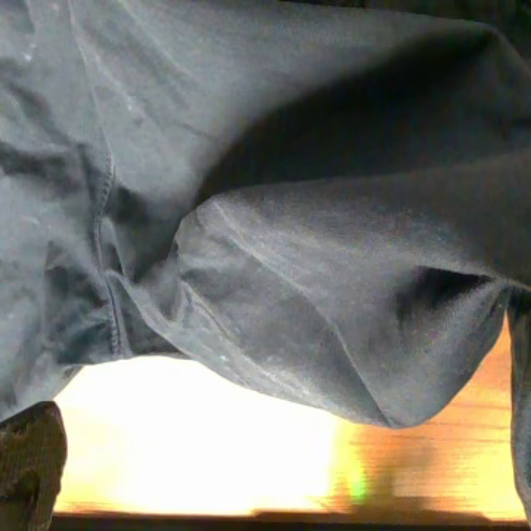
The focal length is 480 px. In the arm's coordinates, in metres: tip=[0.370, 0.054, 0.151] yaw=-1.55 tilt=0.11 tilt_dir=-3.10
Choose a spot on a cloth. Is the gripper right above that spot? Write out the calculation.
Cloth: pixel (134, 238)
Where the gripper would land: (298, 166)
Gap right in the picture ~ -0.079 m
Gap up in the picture ~ -0.029 m
Picture right, in the arm's axes = (cos(yaw), sin(yaw)) = (cos(-1.55), sin(-1.55)) = (0.021, -1.000)
Picture up, in the arm's axes = (-sin(yaw), cos(yaw)) = (1.000, 0.021)
Move = gap right * picture right + gap up * picture up = -0.079 * (0.021, -1.000) + (-0.029) * (1.000, 0.021) = (-0.031, 0.078) m
Goal = tip + move = (0.370, 0.054) + (-0.031, 0.078) = (0.339, 0.132) m
Length of the move = sqrt((-0.031)**2 + 0.078**2) = 0.084 m
Lined up (within 0.02 m)? 0.084 >= 0.02, so no
